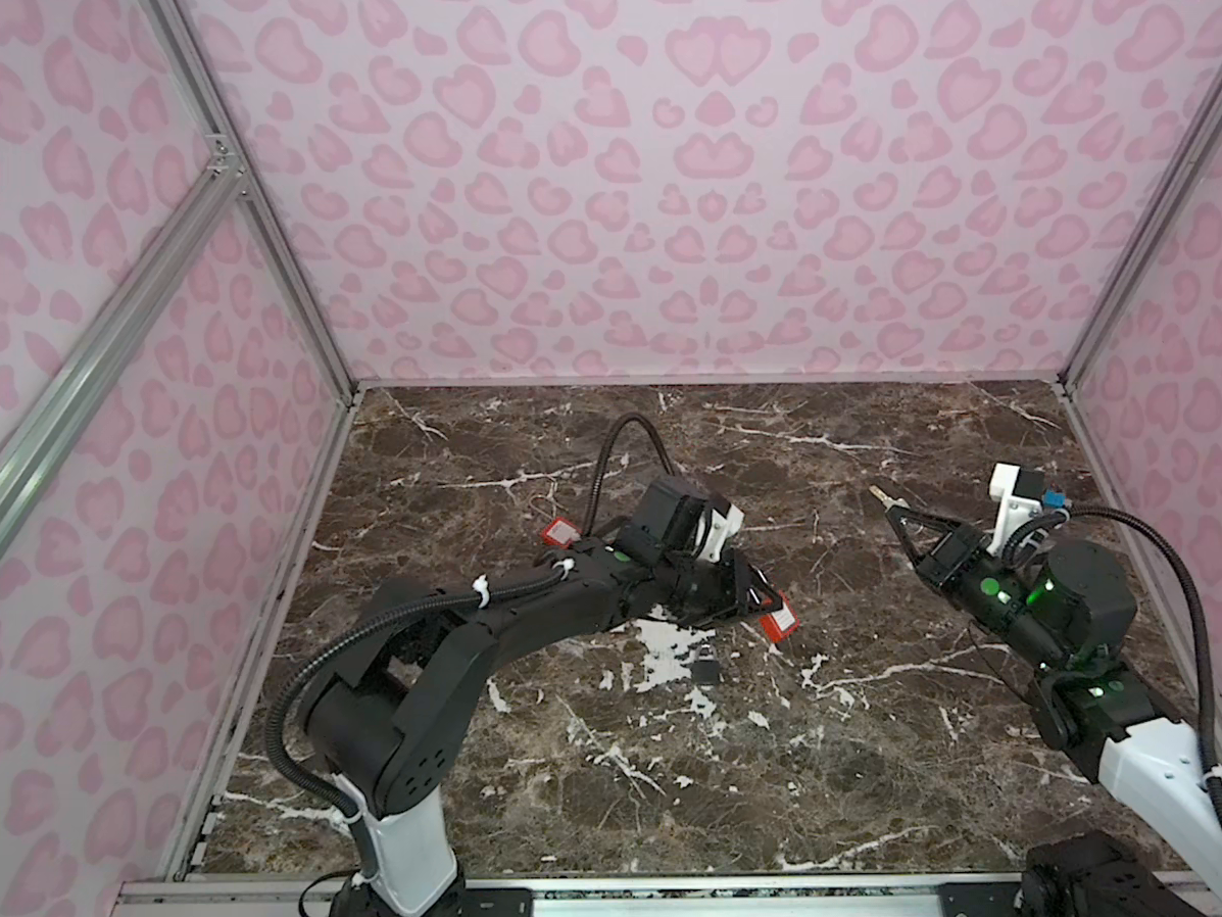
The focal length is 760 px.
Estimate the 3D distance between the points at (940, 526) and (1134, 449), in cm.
59.8
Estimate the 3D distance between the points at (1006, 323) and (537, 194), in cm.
73.6
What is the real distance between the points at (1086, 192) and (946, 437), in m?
0.378
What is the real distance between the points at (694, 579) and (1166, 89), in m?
0.814
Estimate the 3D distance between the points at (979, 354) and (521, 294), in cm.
73.5
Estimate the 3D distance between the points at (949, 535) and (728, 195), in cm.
55.5
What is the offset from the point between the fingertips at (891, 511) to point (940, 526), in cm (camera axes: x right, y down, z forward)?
3.4, 1.1, -4.4
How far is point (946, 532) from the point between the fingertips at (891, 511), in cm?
6.4
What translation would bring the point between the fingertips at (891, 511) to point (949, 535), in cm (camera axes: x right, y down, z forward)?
3.8, 1.8, -5.5
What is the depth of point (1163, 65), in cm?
89.2
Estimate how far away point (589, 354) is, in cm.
124.0
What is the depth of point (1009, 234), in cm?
106.7
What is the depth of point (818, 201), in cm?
103.2
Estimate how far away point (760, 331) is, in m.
1.204
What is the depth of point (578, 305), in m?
1.158
